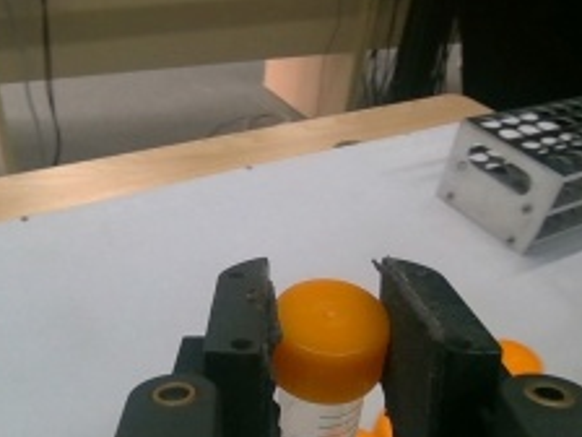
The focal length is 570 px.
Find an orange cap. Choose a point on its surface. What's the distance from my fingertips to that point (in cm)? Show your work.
Where the fingertips would meet: at (316, 309), depth ≈ 11.2 cm
Orange cap: at (333, 321), depth ≈ 9.6 cm
Forward = object depth - fingertip depth = 9.6 - 11.2 = -1.6 cm
Right of the fingertips ≈ 0.2 cm
Down from the fingertips ≈ 0.2 cm
Straight-line distance = sqrt(forward^2 + right^2 + down^2) = sqrt((-1.6)^2 + 0.2^2 + 0.2^2) = 1.6 cm
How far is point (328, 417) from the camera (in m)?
0.10
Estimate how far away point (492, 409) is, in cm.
7.8
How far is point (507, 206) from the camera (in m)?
0.45
